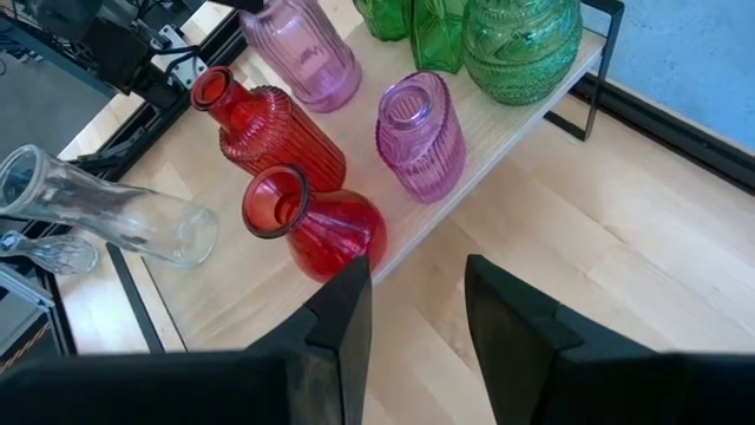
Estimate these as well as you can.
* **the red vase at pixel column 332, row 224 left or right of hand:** left
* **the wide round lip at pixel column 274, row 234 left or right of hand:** left
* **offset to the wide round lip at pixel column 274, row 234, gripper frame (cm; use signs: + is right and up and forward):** -6.3, -2.6, 8.6
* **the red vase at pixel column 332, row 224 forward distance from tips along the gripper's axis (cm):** 11.9
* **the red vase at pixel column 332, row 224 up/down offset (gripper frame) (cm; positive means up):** -3.5
